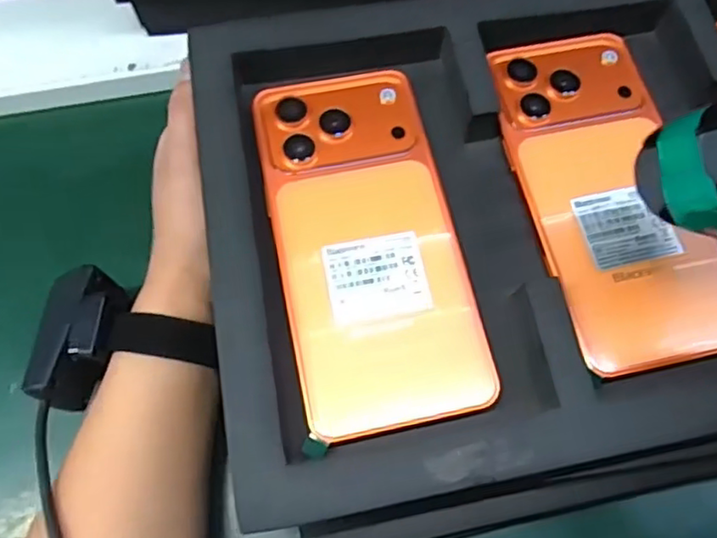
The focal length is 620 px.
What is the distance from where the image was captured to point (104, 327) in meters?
0.307

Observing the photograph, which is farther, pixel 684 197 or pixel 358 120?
pixel 358 120

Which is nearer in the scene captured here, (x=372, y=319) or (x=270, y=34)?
(x=372, y=319)

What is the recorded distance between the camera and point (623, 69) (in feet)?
0.995

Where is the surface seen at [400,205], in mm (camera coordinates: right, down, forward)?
(19, -28, 275)

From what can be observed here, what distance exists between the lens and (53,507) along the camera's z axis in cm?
27.3

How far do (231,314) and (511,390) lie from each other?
0.113 meters

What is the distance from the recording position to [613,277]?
0.873ft

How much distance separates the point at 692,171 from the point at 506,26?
16.5 cm

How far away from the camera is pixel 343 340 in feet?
0.824

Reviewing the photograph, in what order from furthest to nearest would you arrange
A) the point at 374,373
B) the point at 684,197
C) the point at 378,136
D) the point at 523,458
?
the point at 378,136 → the point at 374,373 → the point at 523,458 → the point at 684,197

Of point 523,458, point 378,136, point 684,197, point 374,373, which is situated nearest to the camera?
point 684,197

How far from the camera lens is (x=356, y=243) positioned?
0.267 metres

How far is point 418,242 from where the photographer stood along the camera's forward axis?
10.49 inches

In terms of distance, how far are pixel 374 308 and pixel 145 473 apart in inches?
5.16

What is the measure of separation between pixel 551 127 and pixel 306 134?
0.114 meters

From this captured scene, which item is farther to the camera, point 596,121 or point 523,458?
point 596,121

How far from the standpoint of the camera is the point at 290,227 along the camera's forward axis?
268mm

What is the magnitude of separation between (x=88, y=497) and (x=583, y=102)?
290 mm

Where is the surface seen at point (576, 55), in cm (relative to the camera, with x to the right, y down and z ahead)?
(10.8, -10.6, 30.4)

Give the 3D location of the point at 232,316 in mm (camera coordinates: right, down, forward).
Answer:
(-48, 18, 241)

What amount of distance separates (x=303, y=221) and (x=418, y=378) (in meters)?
0.083

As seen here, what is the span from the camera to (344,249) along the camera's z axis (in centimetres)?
26.5
